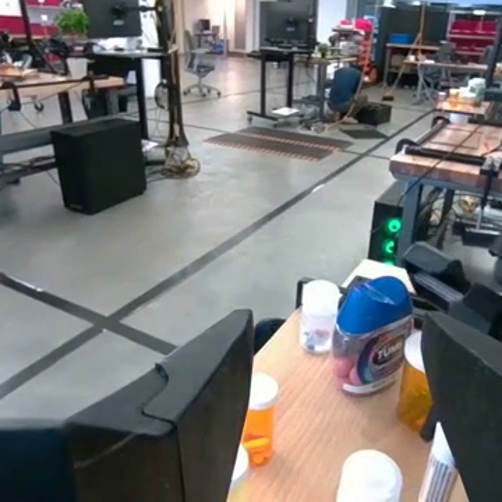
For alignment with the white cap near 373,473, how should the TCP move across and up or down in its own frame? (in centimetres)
2.6 centimetres right / 13.7 centimetres down.
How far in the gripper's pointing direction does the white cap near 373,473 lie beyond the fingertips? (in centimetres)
9.0 centimetres.
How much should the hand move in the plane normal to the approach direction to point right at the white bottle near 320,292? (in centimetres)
0.2 centimetres right / 11.8 centimetres down.
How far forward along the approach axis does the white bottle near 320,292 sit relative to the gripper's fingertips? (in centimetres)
28.0 centimetres.
